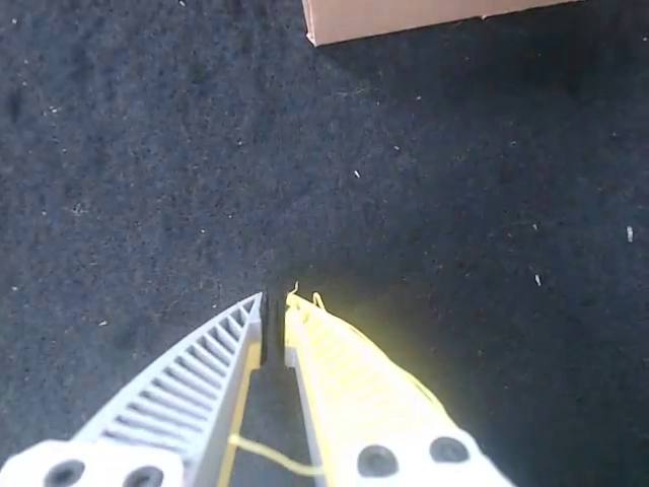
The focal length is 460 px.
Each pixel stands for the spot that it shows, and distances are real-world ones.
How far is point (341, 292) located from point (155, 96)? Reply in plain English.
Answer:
Around 4 inches.
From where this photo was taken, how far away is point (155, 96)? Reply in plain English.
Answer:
I'd estimate 6 inches.
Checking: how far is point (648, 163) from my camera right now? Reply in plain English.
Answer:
Around 6 inches.
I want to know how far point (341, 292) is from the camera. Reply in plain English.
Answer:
Somewhere near 6 inches.
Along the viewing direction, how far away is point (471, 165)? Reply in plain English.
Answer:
Roughly 6 inches.
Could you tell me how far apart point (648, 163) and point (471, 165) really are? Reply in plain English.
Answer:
Around 2 inches.
